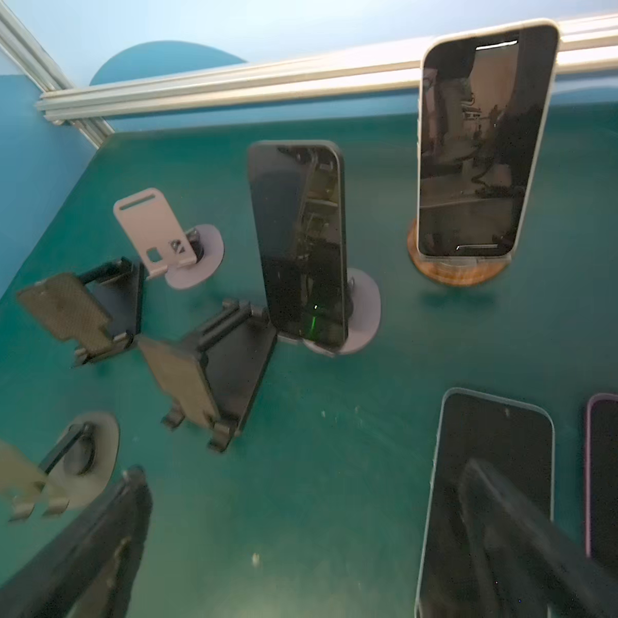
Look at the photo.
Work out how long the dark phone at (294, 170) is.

I'd put the dark phone at (294, 170) at 14.1 cm.

